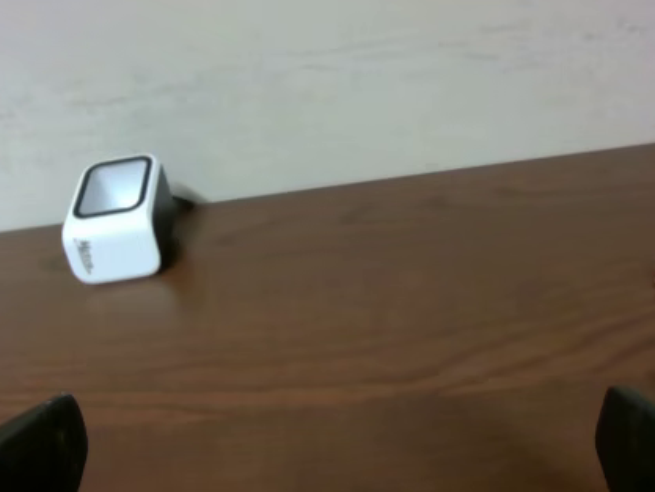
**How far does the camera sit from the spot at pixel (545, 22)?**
543 mm

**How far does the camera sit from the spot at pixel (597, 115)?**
594 mm

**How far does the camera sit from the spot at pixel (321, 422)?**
315 mm

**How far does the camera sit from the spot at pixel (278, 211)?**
594 mm

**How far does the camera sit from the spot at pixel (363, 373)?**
346 mm

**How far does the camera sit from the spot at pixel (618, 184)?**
524 mm

